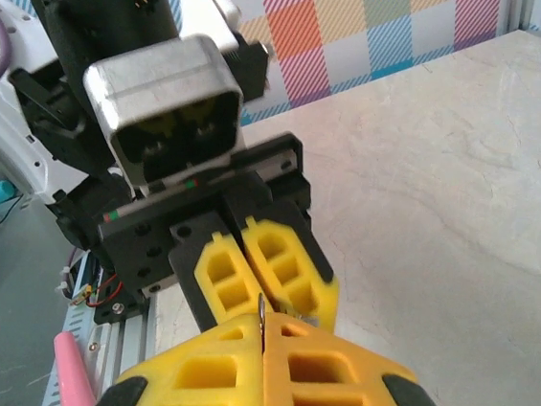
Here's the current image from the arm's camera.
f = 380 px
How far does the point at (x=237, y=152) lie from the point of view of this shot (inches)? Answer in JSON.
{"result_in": 7.0}
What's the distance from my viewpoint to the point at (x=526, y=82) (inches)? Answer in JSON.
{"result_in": 22.8}
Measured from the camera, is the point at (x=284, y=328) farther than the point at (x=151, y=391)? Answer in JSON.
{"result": true}
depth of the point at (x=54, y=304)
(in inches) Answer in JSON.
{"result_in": 19.8}
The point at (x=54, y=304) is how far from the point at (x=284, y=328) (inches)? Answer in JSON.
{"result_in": 20.8}
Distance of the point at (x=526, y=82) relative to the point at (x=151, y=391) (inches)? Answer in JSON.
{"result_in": 27.3}
